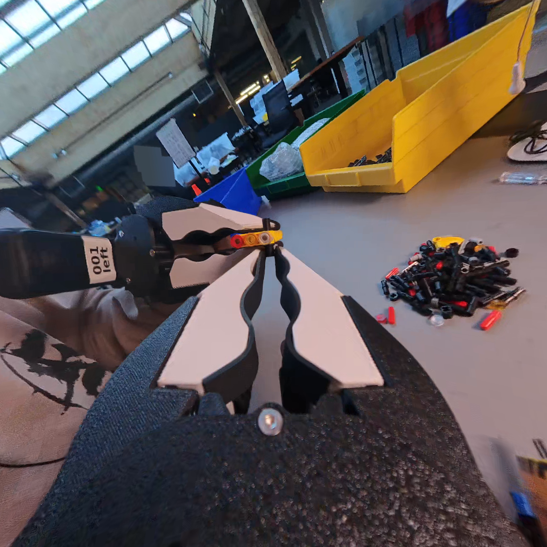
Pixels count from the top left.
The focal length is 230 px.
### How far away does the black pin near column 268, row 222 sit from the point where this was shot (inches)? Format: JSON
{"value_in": 5.8}

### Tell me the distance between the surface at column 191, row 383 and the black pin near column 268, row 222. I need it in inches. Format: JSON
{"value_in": 4.2}

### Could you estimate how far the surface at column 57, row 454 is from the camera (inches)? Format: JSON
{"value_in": 7.3}

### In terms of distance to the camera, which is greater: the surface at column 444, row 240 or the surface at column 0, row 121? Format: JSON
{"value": "surface at column 0, row 121"}

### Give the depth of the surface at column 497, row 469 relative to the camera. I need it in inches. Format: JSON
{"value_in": 4.3}

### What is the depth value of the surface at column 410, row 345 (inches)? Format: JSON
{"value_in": 6.8}

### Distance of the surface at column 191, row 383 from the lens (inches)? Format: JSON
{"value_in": 2.5}

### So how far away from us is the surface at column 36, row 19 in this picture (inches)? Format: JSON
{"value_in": 149.0}

